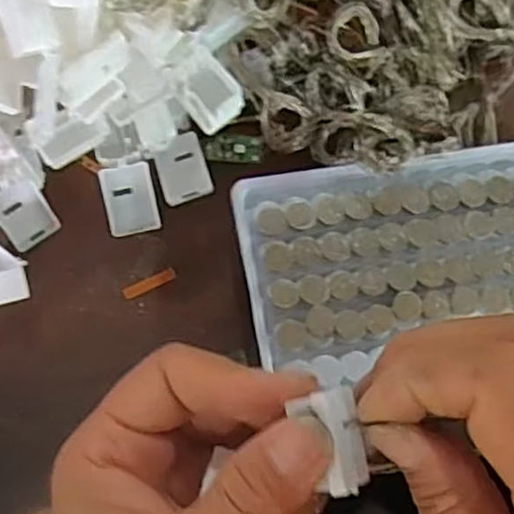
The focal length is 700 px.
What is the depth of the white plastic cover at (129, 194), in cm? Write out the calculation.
Opposite edges: (121, 165), (137, 234)
Actual size ≈ 2.8 cm
Apparent size = √((137 − 121)² + (234 − 165)²) = 71 px
Depth = focal length × actual size ÷ apparent size = 700 × 2.8 ÷ 71 = 27.6 cm
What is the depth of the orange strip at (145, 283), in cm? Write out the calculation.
Opposite edges: (122, 296), (175, 271)
Actual size ≈ 2.3 cm
Apparent size = √((175 − 122)² + (296 − 271)²) = 59 px
Depth = focal length × actual size ÷ apparent size = 700 × 2.3 ÷ 59 = 27.3 cm
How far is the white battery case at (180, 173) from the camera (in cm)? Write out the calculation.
Opposite edges: (177, 136), (198, 198)
Actual size ≈ 2.7 cm
Apparent size = √((198 − 177)² + (198 − 136)²) = 65 px
Depth = focal length × actual size ÷ apparent size = 700 × 2.7 ÷ 65 = 29.1 cm
